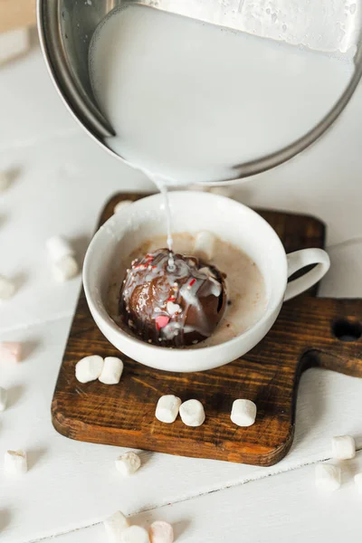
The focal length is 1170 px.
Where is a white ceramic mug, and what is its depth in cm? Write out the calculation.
Pixel: (195, 221)
Opposite edges: (83, 273), (328, 264)
Size in the image = √((328 − 83)² + (273 − 264)²) = 245 px
Real size ≈ 13.4 cm
Depth = focal length × real size / size in the image = 1170 × 13.4 / 245 = 64.0 cm
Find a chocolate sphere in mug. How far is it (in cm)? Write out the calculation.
Pixel: (172, 299)
Opposite edges: (120, 295), (225, 302)
Size in the image = √((225 − 120)² + (302 − 295)²) = 105 px
Real size ≈ 5.6 cm
Depth = focal length × real size / size in the image = 1170 × 5.6 / 105 = 62.4 cm
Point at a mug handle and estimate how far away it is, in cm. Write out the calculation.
Pixel: (310, 275)
Opposite edges: (284, 300), (321, 249)
Size in the image = √((321 − 284)² + (300 − 249)²) = 63 px
Real size ≈ 3.4 cm
Depth = focal length × real size / size in the image = 1170 × 3.4 / 63 = 63.1 cm
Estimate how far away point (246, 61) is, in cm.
61.1
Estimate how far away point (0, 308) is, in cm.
68.0
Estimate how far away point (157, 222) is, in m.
0.665
